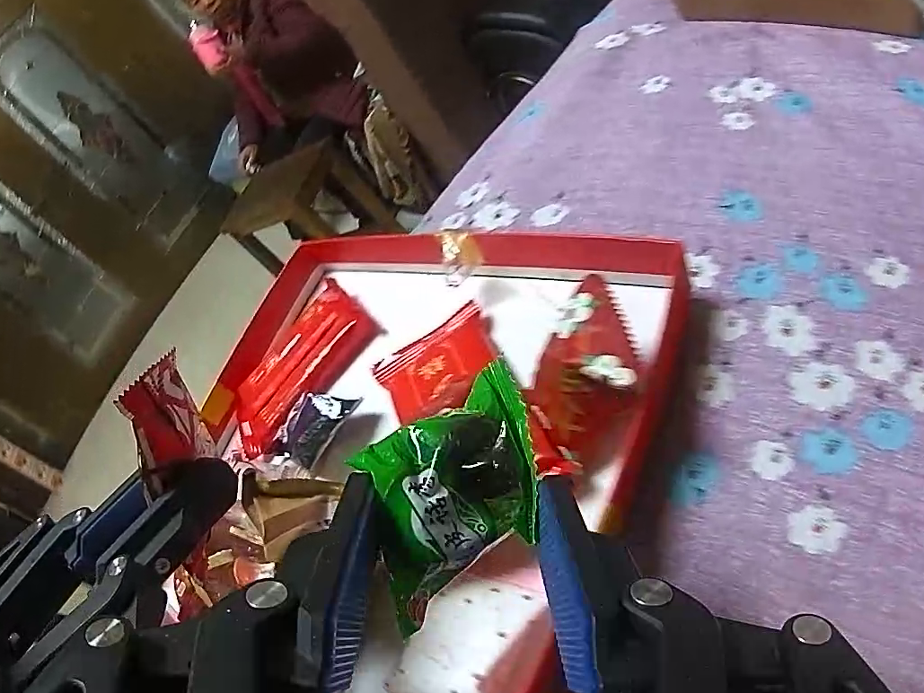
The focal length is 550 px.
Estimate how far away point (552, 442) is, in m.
0.20
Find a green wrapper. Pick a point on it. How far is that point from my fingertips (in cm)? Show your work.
Where the fingertips would meet: at (457, 499), depth ~ 12.9 cm
Green wrapper: at (456, 483), depth ~ 11.9 cm
Forward = object depth - fingertip depth = 11.9 - 12.9 = -1.0 cm
Right of the fingertips ~ 0.0 cm
Down from the fingertips ~ -0.7 cm
Straight-line distance = sqrt(forward**2 + right**2 + down**2) = sqrt((-1.0)**2 + 0.0**2 + (-0.7)**2) = 1.2 cm
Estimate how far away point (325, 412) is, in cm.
27.3
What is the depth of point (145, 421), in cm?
15.9
